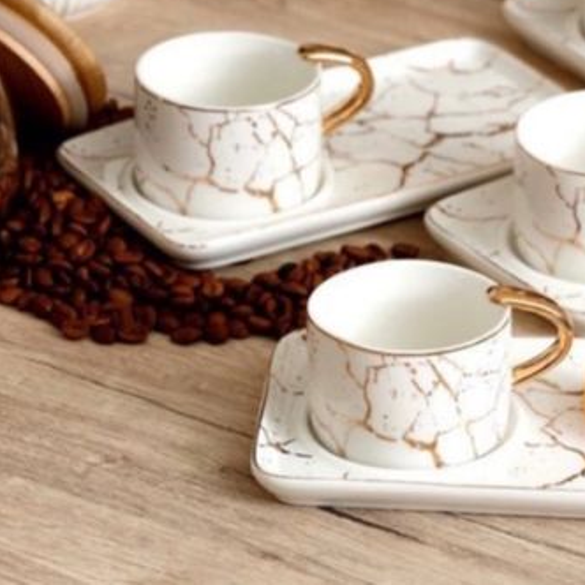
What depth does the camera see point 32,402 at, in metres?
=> 1.163 m
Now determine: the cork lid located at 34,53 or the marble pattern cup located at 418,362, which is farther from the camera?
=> the cork lid
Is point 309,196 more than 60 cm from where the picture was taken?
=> yes
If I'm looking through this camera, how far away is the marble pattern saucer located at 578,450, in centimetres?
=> 112.9 cm
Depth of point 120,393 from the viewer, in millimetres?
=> 1170 mm
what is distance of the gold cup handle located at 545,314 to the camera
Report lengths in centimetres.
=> 112.9 cm
